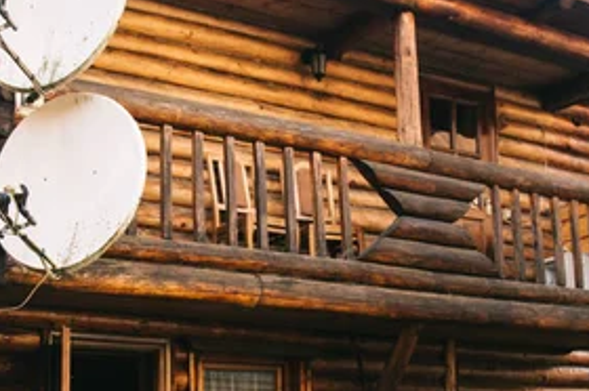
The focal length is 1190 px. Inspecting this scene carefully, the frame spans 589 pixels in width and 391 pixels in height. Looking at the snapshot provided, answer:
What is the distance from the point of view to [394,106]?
12174 mm

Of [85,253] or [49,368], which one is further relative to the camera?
[49,368]

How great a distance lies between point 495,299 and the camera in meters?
9.94

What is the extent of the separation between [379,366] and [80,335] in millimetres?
3012

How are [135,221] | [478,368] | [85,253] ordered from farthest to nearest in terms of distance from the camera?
[478,368] → [135,221] → [85,253]

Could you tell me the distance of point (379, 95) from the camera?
1212 centimetres

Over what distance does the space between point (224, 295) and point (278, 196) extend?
2653 mm

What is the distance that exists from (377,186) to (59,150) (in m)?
2.99

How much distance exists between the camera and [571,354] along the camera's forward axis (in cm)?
1244

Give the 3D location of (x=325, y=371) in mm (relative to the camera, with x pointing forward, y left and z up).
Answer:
(10505, -268, -1550)

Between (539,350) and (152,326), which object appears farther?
(539,350)

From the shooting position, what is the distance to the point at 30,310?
339 inches

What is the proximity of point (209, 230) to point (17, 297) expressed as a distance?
230 cm

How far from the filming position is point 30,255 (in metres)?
7.37

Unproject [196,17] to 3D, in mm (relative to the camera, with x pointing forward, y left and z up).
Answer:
(10932, 901, 1635)

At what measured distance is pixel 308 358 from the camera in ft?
33.8

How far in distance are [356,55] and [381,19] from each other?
4.43 feet

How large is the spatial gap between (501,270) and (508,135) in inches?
124

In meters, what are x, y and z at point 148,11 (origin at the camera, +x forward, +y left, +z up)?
(10.64, 1.31, 1.65)

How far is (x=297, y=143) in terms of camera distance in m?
9.02

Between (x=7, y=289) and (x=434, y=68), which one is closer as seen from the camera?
(x=7, y=289)

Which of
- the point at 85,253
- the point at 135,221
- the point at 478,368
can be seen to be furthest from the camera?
the point at 478,368

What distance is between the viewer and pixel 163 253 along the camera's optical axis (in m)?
8.07
